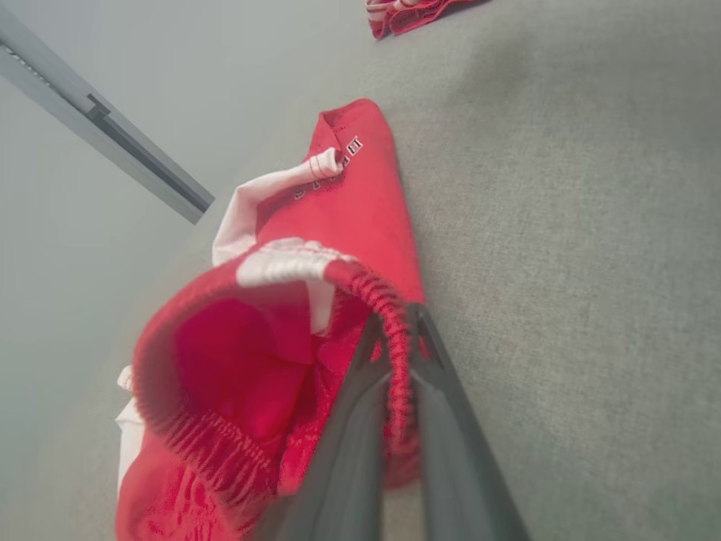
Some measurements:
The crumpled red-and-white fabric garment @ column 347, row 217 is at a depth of 207 millimetres.
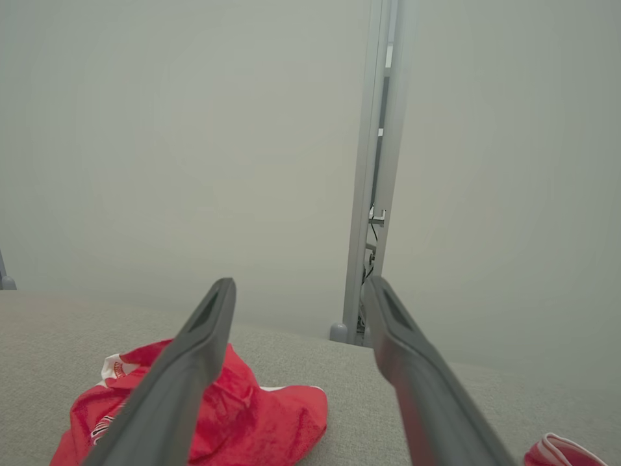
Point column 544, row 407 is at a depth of 340 millimetres.
